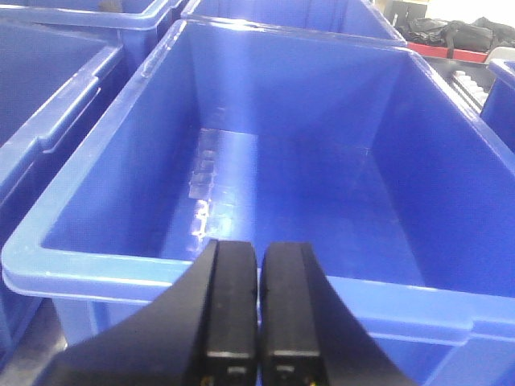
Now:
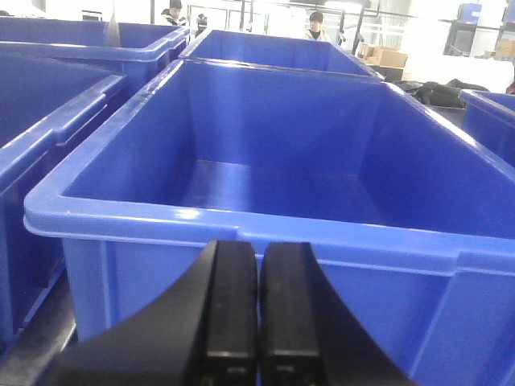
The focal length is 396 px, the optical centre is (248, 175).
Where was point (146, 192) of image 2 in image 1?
[144, 185]
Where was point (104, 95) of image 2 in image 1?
[97, 78]
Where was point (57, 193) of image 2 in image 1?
[37, 243]
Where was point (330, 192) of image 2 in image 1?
[339, 169]
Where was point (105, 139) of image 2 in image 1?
[94, 153]
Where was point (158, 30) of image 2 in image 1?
out of view
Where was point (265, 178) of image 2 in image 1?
[273, 151]
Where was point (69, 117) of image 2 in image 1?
[57, 117]
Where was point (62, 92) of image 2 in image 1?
[54, 62]
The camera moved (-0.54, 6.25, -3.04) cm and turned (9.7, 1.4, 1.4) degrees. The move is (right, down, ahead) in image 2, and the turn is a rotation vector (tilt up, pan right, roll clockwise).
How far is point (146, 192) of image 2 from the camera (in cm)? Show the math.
Match in image 1: (144, 185)
Lens distortion: small
Without the rotation = (144, 185) rotated by (-9.7, -1.4, -1.4) degrees = (133, 256)
Disparity in y = 256 - 192 = 64 px
Pixels from centre = 256 - 175 = 81 px
Depth = (focal length · move down - pixels from centre · move ahead) / disparity = (396 · 6.25 - 81 · (-3.04)) / 64 = (2475 - (-246.24)) / 64 = 2721.24 / 64 = 42.5 cm
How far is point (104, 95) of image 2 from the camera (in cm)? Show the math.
Match in image 1: (97, 78)
Lens distortion: small
Without the rotation = (97, 78) rotated by (-9.7, -1.4, -1.4) degrees = (88, 150)
Disparity in y = 150 - 95 = 55 px
Pixels from centre = 150 - 175 = -25 px
Depth = (focal length · move down - pixels from centre · move ahead) / disparity = (396 · 6.25 - (-25) · (-3.04)) / 55 = (2475 - 76) / 55 = 2399 / 55 = 43.6 cm
